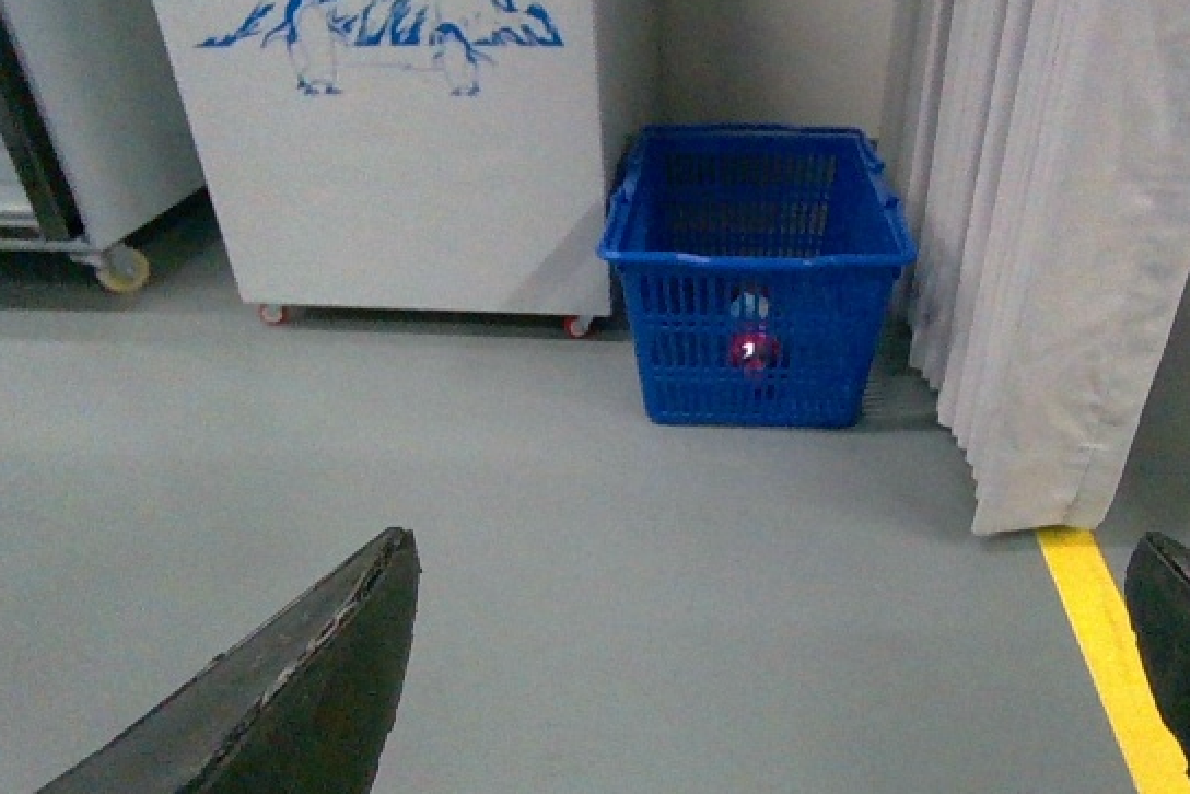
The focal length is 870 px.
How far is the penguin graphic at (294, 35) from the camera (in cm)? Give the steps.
Real span ≈ 8.2 cm
Edges: (268, 34), (342, 39)
Apparent span = √((342 − 268)² + (39 − 34)²) = 74 px
Distance from the camera = focal length × real span / apparent span = 870 × 8.2 / 74 = 96.4 cm
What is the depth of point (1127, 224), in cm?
68.8
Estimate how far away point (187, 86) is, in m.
0.980
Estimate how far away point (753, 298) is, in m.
0.933
